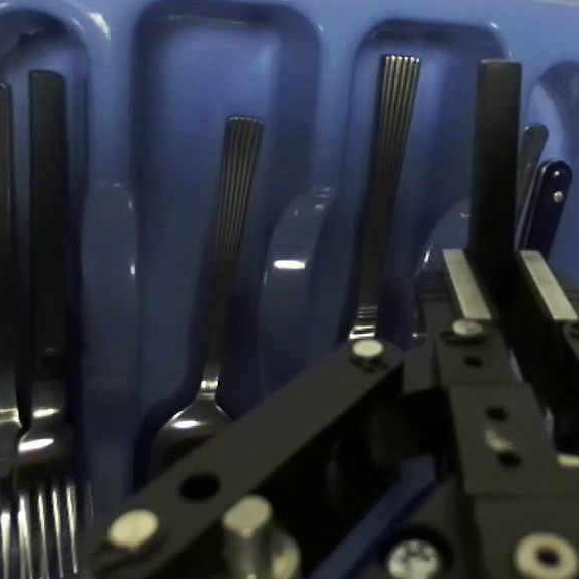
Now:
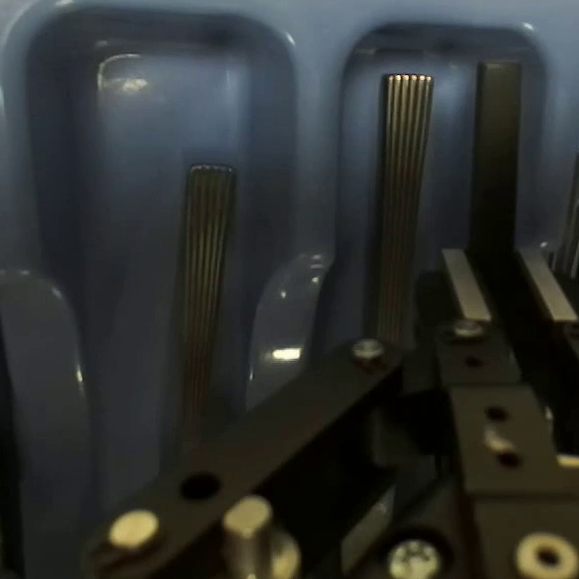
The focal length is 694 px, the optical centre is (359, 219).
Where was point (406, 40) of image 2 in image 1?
[401, 28]
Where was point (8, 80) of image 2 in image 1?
[121, 46]
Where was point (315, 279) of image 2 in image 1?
[322, 206]
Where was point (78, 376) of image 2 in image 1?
[131, 270]
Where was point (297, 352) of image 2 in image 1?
[303, 263]
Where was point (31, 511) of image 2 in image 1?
[91, 376]
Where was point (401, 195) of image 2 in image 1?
[390, 149]
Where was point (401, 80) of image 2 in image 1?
[395, 60]
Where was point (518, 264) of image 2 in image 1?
on the gripper
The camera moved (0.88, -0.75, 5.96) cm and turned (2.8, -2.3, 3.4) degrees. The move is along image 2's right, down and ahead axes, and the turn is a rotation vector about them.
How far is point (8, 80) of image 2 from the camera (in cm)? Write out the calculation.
Match in image 1: (121, 46)
Lens distortion: small
With the camera's turn undone = (121, 46) rotated by (-2.8, 2.3, -3.4) degrees = (145, 97)
Shift in x = 145 - 8 = 137 px
Pixels from centre = 145 - 359 = -214 px
Depth = (focal length × move right - pixels from centre × move ahead) / shift = (694 × 0.88 - (-214) × 5.96) / 137 = (610.72 - (-1275.44)) / 137 = 1886.16 / 137 = 13.8 cm
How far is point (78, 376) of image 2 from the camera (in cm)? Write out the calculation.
Match in image 1: (131, 270)
Lens distortion: small
With the camera's turn undone = (131, 270) rotated by (-2.8, 2.3, -3.4) degrees = (165, 316)
Shift in x = 165 - 78 = 87 px
Pixels from centre = 165 - 359 = -194 px
Depth = (focal length × move right - pixels from centre × move ahead) / shift = (694 × 0.88 - (-194) × 5.96) / 87 = (610.72 - (-1156.24)) / 87 = 1766.96 / 87 = 20.3 cm
